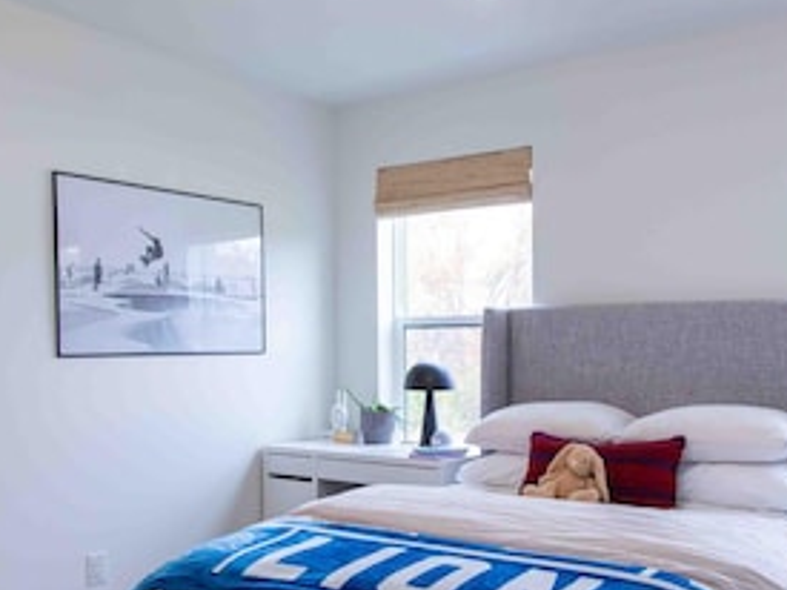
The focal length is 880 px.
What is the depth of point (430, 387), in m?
3.91
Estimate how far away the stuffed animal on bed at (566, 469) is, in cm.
295.8
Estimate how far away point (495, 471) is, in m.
3.29
